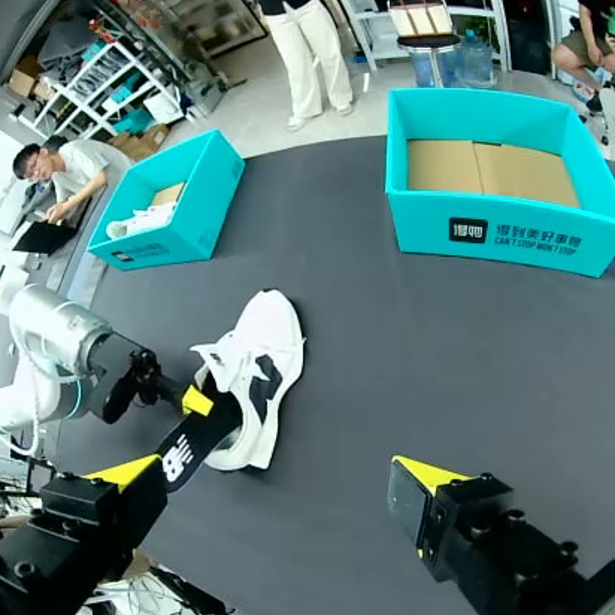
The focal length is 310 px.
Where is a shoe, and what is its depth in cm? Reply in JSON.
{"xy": [253, 364], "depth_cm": 43.1}
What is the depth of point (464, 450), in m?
0.35
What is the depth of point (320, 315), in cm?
50.0
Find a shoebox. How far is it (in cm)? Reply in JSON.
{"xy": [203, 163], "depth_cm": 58.6}
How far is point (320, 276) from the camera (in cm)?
52.1
